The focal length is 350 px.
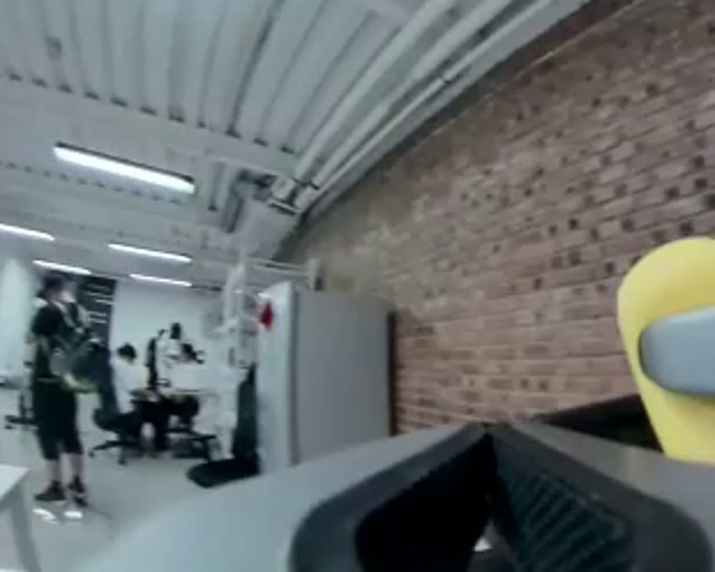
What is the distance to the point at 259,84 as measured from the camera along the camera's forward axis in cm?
199.6

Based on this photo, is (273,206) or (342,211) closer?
(342,211)

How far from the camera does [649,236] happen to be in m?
0.67

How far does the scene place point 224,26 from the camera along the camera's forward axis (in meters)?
1.56

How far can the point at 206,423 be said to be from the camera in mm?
4085

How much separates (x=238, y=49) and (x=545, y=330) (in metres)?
2.06

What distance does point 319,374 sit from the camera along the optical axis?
57.95 inches

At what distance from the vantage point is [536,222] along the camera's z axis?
1.02 meters

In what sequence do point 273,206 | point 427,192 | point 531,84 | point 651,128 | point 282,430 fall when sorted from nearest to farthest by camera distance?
point 651,128, point 531,84, point 282,430, point 427,192, point 273,206

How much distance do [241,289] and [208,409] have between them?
234.2cm

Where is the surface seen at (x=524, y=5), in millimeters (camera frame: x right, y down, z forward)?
(567, -1089, 963)

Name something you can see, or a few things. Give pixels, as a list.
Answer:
- soap [690,282]

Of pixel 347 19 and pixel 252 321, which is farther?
pixel 252 321

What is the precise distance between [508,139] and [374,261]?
1.06 m

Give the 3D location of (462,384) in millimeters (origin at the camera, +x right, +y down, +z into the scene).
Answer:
(390, 389, 1278)

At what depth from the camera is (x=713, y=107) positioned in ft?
1.60

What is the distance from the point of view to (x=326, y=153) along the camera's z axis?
7.267ft

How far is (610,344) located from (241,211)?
10.504 ft
